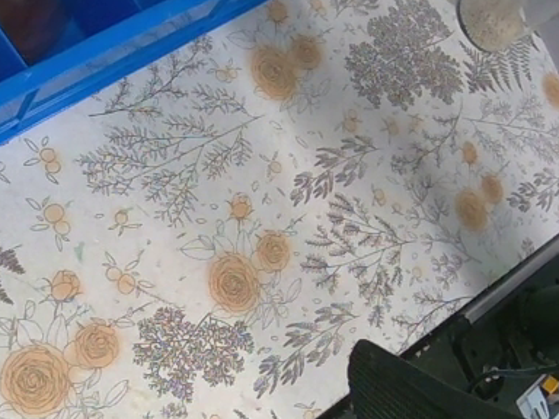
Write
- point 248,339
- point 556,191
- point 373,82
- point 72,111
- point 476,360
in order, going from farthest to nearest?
point 556,191 > point 373,82 > point 476,360 > point 248,339 > point 72,111

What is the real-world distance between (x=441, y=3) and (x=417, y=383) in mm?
590

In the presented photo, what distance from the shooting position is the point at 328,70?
530 millimetres

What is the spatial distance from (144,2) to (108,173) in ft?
0.42

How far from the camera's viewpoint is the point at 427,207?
552mm

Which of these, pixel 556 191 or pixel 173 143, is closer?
pixel 173 143

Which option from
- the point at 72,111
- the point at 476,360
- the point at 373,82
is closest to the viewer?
the point at 72,111

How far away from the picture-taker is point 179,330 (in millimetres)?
384

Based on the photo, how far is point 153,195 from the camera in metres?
0.40

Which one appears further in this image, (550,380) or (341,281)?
(550,380)

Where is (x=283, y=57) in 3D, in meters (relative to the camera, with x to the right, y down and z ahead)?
(0.000, -0.117, 0.505)

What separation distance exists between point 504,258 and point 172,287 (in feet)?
1.09

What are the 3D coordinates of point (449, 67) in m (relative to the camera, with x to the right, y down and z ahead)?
(0.152, -0.129, 0.624)

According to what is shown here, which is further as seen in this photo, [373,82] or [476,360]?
[373,82]

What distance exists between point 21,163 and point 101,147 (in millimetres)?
54

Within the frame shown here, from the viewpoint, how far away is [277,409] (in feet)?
1.34

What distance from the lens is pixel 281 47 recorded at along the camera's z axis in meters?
0.51

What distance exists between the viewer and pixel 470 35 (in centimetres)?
65.7

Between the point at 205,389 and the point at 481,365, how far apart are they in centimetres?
24.8

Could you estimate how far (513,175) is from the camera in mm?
634

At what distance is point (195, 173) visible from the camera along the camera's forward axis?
0.43 meters

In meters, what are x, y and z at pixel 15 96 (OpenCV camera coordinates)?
(-0.123, -0.053, 0.280)

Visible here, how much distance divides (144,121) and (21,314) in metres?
0.15
